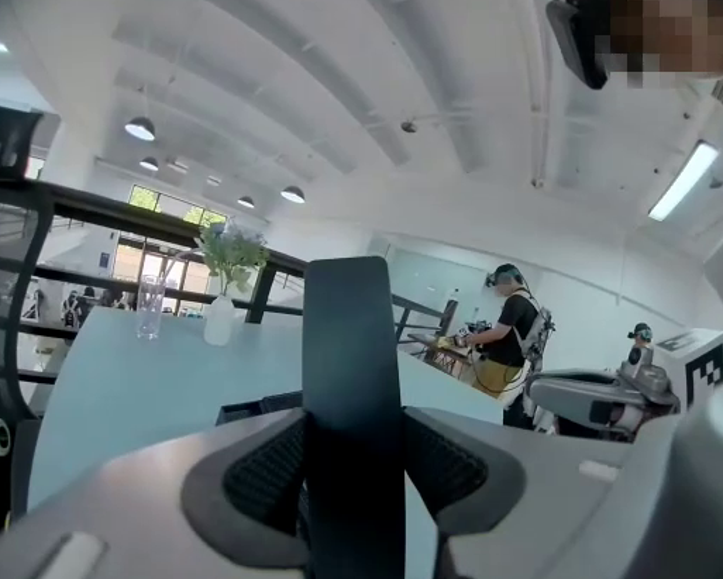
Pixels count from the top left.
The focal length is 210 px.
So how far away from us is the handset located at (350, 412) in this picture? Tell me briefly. I'd say 0.09 m.
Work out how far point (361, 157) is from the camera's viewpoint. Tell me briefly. Depth: 4.20 m.
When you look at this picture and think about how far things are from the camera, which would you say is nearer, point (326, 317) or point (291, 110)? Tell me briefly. The nearer one is point (326, 317).
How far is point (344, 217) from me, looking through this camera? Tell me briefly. I'd say 4.71 m.
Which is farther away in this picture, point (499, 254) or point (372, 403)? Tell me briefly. Point (499, 254) is the more distant one.
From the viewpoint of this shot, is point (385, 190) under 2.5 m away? No.
